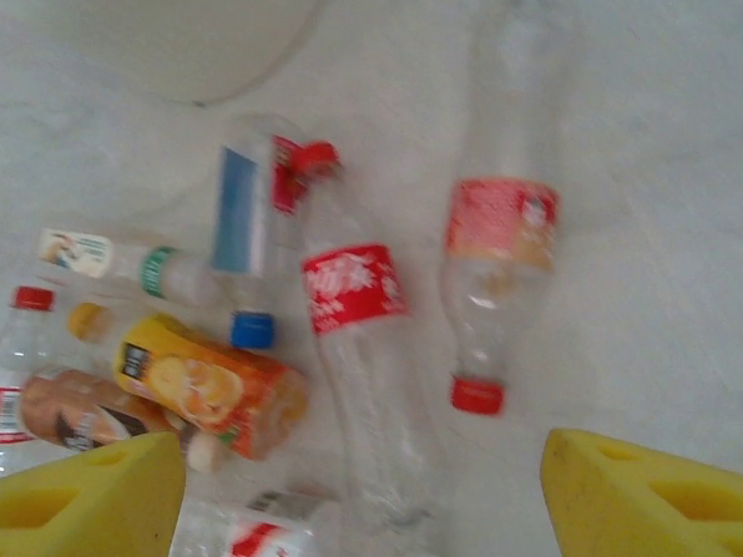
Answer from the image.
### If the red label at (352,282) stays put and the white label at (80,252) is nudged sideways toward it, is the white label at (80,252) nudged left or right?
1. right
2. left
1

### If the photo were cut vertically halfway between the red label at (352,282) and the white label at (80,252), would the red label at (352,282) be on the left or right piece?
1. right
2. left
1

